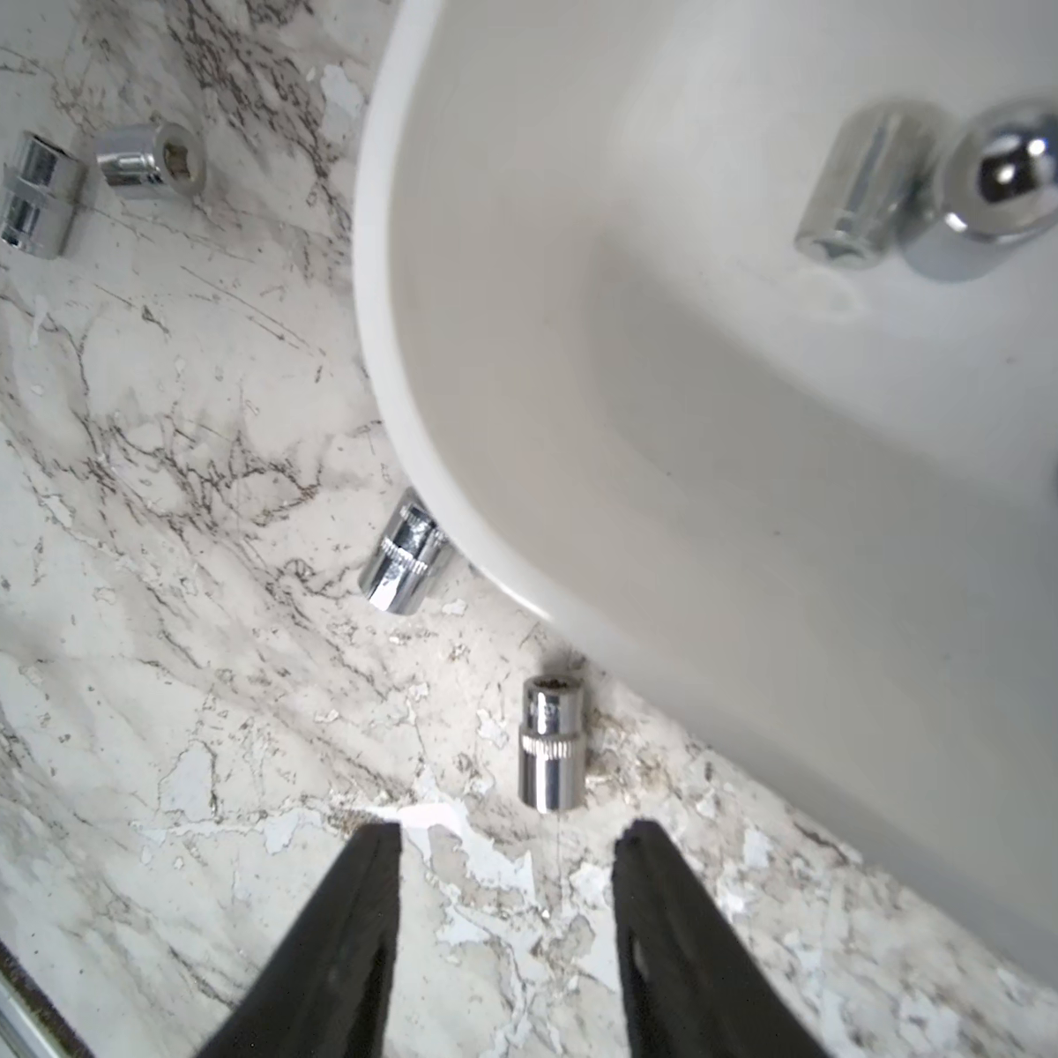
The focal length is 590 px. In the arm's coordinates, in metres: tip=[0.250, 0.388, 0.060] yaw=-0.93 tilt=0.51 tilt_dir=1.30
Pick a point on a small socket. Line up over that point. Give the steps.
Small socket: pixel (547, 742)
Spot straight below the gripper: (549, 758)
Gap right in the image ≈ -0.001 m
Gap up in the image ≈ 0.003 m
Image right, in the arm's axes = (cos(yaw), sin(yaw)) = (cos(-0.93), sin(-0.93)) = (0.598, -0.802)
Image up, in the arm's axes = (-sin(yaw), cos(yaw)) = (0.802, 0.598)
Move = gap right × image right + gap up × image up = -0.001 × (0.598, -0.802) + 0.003 × (0.802, 0.598) = (0.002, 0.003) m
Goal = tip + move = (0.250, 0.388) + (0.002, 0.003) = (0.252, 0.391) m
Distance to move = √(0.002² + 0.003²) = 0.004 m
Lined up to begin with (within 0.02 m)? 0.004 < 0.02, so yes
